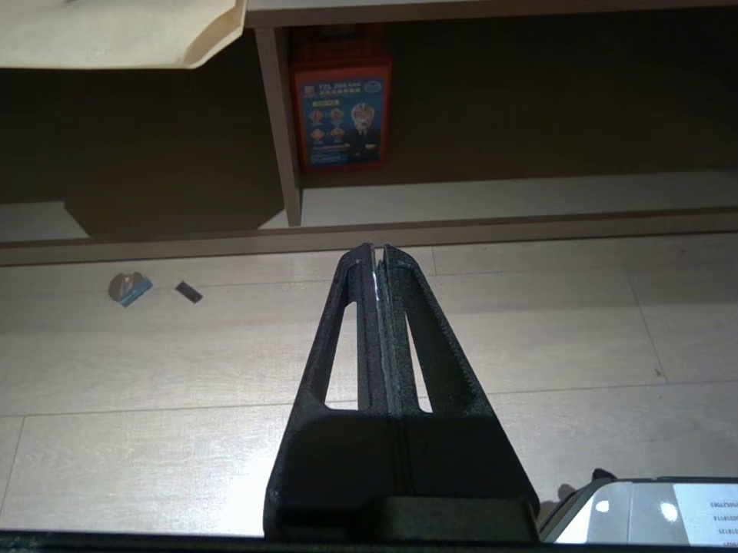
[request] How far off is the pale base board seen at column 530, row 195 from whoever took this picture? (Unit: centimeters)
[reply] About 80.7 cm from the camera.
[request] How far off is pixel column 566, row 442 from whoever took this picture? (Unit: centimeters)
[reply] About 70.4 cm from the camera.
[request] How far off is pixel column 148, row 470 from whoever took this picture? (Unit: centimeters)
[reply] About 65.6 cm from the camera.
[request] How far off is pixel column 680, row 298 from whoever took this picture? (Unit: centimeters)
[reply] About 81.7 cm from the camera.
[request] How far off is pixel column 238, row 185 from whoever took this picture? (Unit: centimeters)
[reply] About 79.6 cm from the camera.
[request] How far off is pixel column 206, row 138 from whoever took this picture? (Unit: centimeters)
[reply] About 83.3 cm from the camera.
